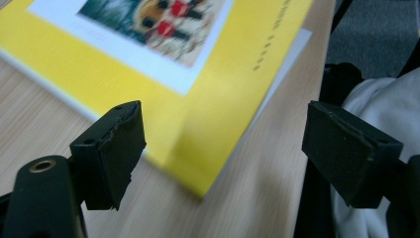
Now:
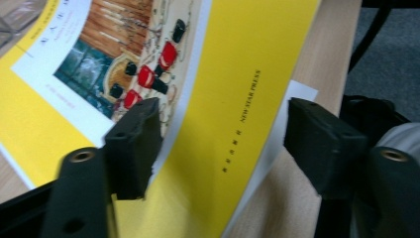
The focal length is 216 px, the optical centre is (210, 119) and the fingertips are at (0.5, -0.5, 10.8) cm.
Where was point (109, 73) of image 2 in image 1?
[139, 9]
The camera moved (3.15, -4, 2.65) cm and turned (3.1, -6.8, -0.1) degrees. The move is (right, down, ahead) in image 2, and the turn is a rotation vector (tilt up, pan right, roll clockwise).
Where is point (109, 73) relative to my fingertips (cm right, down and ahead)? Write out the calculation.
Same point in image 1: (139, 9)
Lens distortion: small
Without the rotation = (139, 9) rotated by (-3.1, 6.8, 0.1) degrees = (168, 26)
Disparity in x = 168 - 109 = 59 px
Pixels from centre = 168 - 210 = -42 px
Depth = (focal length · move right - pixels from centre · move ahead) / disparity = (216 · 3.15 - (-42) · 2.65) / 59 = (680.4 - (-111.3)) / 59 = 791.7 / 59 = 13.4 cm
Right of the camera = (x - centre x) · depth / focal length = (109 - 210) · 13.4 / 216 = -6.3 cm
Down from the camera = (y - centre y) · depth / focal length = (73 - 119) · 13.4 / 216 = -2.9 cm
From the fingertips = (right, down, depth) - fingertips = (-6.3, -2.9, 13.4) - (0.5, -0.5, 10.8) = (-6.8, -2.4, 2.6) cm
Would the fingertips close on that exact spot? no
